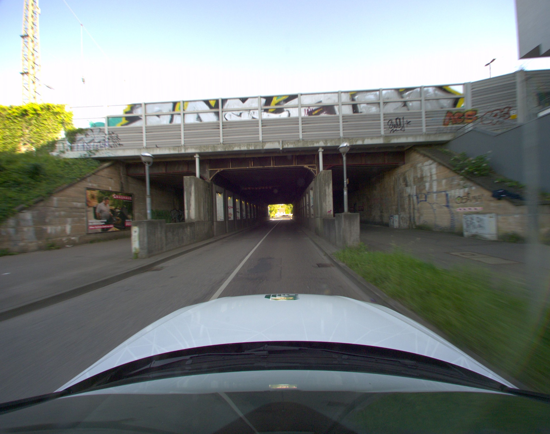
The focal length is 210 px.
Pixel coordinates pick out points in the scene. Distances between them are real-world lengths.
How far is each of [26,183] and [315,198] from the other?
15069 millimetres

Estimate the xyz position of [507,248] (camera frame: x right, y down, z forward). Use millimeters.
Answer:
(7140, 1006, 6424)

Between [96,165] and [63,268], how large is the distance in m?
9.32

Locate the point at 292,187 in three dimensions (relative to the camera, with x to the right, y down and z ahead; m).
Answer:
(1.63, -3.44, 24.92)

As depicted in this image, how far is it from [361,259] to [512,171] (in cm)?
894

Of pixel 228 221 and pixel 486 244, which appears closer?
pixel 486 244

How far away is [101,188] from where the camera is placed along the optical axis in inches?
506

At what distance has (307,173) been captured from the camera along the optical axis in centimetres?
1654

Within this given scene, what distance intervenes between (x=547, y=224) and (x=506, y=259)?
3709 millimetres

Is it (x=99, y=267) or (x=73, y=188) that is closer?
(x=99, y=267)

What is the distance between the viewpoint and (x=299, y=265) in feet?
20.6

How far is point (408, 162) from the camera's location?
13.9m

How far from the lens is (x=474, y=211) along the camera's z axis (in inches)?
359

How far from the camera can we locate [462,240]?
26.9ft

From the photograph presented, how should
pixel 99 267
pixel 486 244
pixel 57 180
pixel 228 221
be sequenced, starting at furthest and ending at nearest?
pixel 228 221 → pixel 57 180 → pixel 486 244 → pixel 99 267

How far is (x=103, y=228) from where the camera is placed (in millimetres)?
12797

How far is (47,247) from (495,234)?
1980 cm

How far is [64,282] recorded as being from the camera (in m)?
5.06

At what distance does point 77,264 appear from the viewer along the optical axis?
6.90 meters

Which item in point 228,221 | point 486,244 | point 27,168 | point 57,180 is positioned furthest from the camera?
point 228,221

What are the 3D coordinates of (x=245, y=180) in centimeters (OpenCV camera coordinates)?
(-311, -323, 1897)

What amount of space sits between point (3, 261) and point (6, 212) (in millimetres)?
2231

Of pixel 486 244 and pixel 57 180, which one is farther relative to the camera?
pixel 57 180
